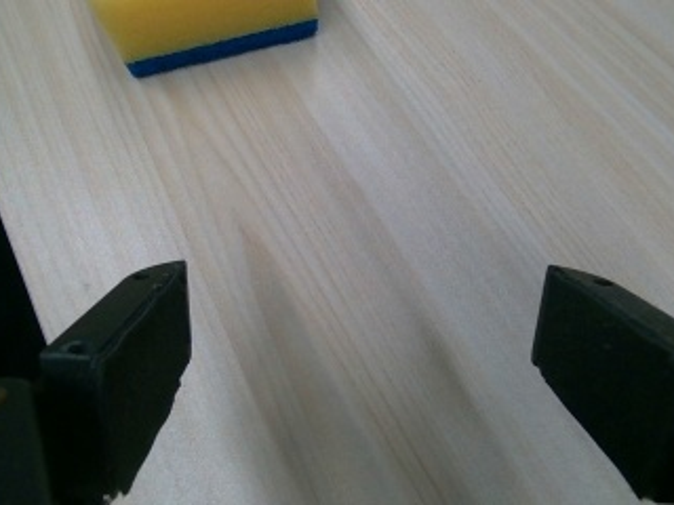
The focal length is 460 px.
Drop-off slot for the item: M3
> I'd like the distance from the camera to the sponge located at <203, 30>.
15.0 centimeters
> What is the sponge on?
A pale wood-grain surface
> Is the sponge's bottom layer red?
No, it's blue.
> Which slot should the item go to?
M3
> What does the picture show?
A yellow and blue sponge, partly out of view, sits on a pale wood-grain surface, with two black gripper fingers in the foreground.
